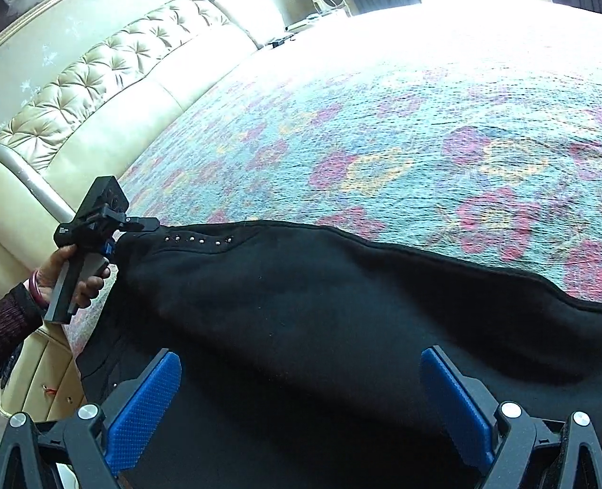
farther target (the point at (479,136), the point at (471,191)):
The point at (479,136)
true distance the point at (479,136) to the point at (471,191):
8.9 cm
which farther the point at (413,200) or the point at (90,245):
The point at (90,245)
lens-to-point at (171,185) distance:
57.1 cm
